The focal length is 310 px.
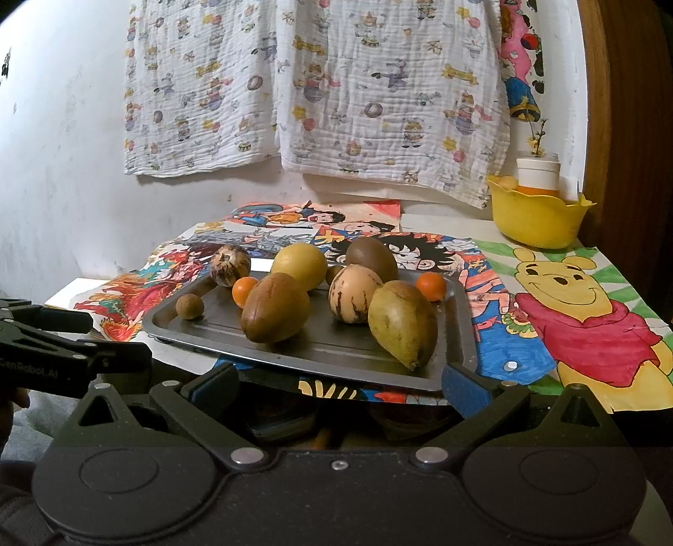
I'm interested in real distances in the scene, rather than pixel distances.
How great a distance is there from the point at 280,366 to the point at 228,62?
2.309ft

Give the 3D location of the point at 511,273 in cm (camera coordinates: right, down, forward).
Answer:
(23.2, -2.3, 38.3)

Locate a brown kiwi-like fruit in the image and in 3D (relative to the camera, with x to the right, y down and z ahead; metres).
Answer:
[371, 257], at (0.032, -0.034, 0.327)

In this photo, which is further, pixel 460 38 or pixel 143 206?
pixel 143 206

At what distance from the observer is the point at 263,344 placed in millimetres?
262

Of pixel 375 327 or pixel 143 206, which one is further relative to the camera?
pixel 143 206

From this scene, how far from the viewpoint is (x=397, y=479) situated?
4.9cm

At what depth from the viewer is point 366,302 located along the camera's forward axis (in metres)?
0.270

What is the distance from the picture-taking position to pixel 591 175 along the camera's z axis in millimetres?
434

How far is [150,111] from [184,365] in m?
0.770

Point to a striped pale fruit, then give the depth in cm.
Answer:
(354, 293), 27.0 cm

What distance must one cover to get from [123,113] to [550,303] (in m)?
1.098

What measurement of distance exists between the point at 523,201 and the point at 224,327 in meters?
0.456

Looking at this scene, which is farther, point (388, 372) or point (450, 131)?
point (450, 131)

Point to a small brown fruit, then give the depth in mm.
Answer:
[189,305], 287 mm

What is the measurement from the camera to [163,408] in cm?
6.5

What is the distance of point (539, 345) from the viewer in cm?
20.3

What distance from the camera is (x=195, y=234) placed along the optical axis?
0.518 meters

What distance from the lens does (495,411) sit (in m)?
0.066

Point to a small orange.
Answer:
(430, 287)

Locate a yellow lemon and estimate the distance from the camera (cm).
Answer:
[300,266], 32.8 cm

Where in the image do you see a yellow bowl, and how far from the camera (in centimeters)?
(536,221), 42.4 centimeters

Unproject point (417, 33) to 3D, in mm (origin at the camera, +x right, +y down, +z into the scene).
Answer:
(150, -504, 451)
